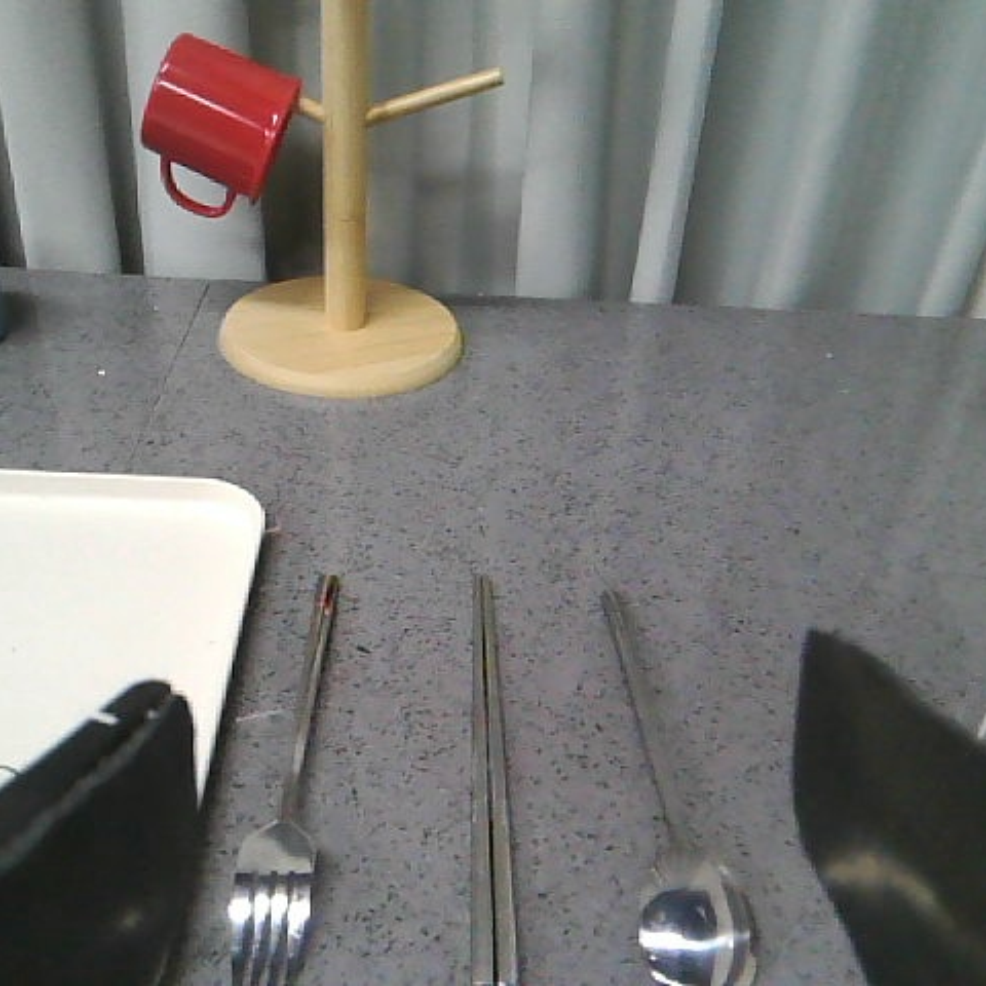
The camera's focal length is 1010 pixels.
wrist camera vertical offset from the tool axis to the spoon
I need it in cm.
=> The vertical component of the spoon's offset from the gripper axis, in the wrist image, is 17.3 centimetres down.
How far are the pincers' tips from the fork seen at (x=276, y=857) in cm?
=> The distance separating the fork seen at (x=276, y=857) from the fingertips is 23.0 centimetres.
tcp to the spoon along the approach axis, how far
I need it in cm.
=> Along the tool axis, the spoon sits beyond the tool tip by 15.2 centimetres.
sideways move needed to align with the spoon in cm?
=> Compared with the fingertips, the spoon sits off to the side by 6.3 centimetres to the right.
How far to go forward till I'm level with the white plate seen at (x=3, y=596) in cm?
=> Measured along the approach axis, the fingertips are short of the white plate by 27.6 centimetres.
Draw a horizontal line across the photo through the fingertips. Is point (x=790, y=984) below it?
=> Yes.
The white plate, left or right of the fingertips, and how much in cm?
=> Lining my fingers up with the white plate takes a sideways move of 20.3 centimetres to the left.
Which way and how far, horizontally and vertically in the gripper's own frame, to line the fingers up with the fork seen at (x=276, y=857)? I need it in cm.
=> The in-plane displacement from the gripper axis to the fork seen at (x=276, y=857) amounts to 6.8 centimetres to the left and 15.4 centimetres down.
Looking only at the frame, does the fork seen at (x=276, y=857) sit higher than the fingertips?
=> No.
